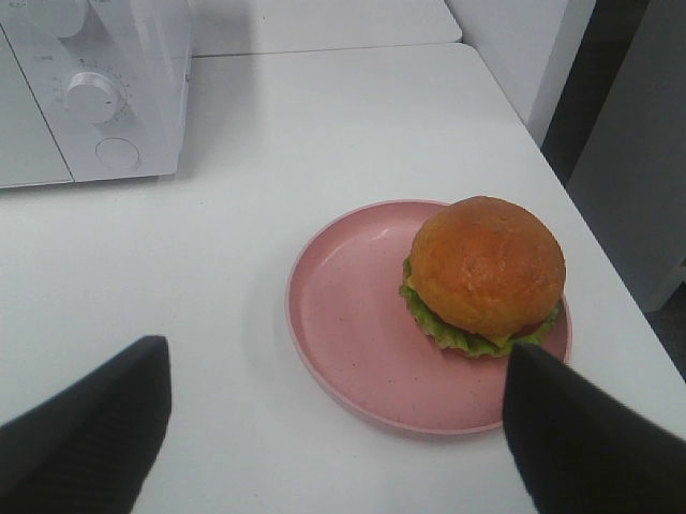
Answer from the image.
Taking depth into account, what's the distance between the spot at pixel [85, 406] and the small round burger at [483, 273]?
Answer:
25.8 centimeters
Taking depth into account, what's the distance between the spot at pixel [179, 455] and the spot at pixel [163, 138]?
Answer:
39.7 centimeters
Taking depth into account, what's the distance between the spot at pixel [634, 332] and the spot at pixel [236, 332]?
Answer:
28.7 centimeters
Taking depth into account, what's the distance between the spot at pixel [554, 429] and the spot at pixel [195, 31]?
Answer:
71.6 centimeters
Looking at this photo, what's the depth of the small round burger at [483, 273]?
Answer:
31.4 centimeters
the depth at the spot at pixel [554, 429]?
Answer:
10.0 centimeters
